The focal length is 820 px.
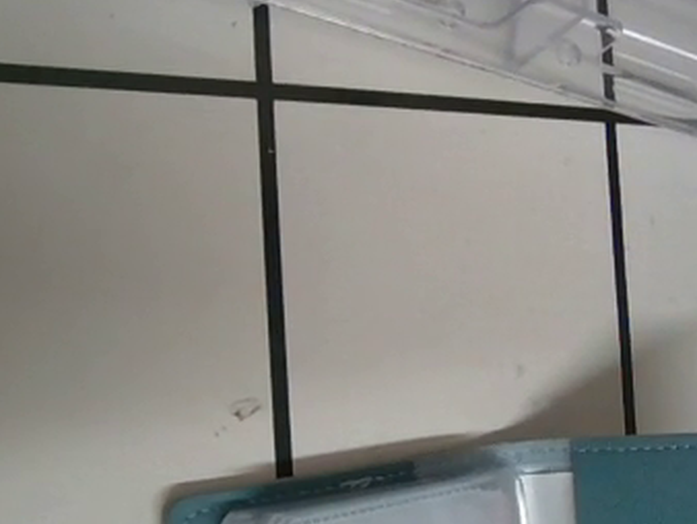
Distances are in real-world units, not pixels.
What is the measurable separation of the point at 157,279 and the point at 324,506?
58 mm

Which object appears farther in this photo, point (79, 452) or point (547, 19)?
point (547, 19)

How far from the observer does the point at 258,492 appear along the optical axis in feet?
0.571

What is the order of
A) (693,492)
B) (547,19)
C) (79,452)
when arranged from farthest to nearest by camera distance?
(547,19), (693,492), (79,452)

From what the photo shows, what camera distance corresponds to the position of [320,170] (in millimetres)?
189

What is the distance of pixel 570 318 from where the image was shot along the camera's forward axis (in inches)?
8.43

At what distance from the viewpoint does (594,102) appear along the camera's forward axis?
22.4 centimetres

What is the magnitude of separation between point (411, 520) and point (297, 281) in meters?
0.058

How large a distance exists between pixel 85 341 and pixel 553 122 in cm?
13.1

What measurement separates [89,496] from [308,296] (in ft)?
0.203

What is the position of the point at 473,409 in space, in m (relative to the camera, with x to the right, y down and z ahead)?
(0.031, 0.036, 0.200)

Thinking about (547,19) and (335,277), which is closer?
(335,277)

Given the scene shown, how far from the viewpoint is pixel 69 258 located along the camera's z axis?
6.50 inches

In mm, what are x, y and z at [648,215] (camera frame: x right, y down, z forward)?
(85, -13, 228)

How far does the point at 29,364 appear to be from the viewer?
0.160m

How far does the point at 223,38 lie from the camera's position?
182mm

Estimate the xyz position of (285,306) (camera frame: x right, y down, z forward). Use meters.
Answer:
(-0.014, 0.010, 0.183)

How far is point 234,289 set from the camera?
17.8 centimetres

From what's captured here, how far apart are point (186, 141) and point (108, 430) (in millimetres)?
62

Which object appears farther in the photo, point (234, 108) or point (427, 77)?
point (427, 77)

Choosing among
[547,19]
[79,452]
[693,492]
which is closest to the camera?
[79,452]

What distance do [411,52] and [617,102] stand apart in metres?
0.065

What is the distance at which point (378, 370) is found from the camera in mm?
190
